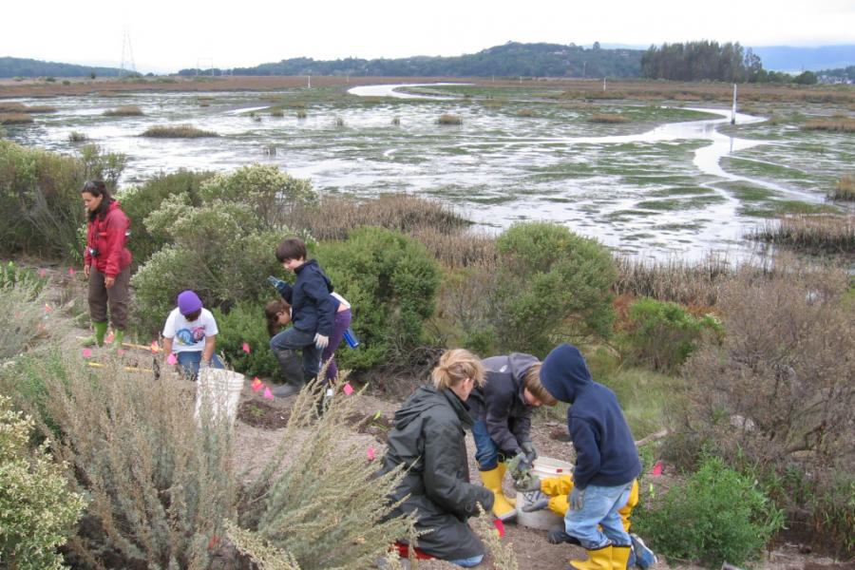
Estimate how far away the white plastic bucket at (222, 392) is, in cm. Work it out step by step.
Edge pixels: (213, 367), (213, 424)
True span: about 29.9 cm
Apparent span = 424 - 367 = 57 px
Focal length: about 770 px
Depth = focal length * true span / apparent span = 770 * 29.9 / 57 = 403.9 cm
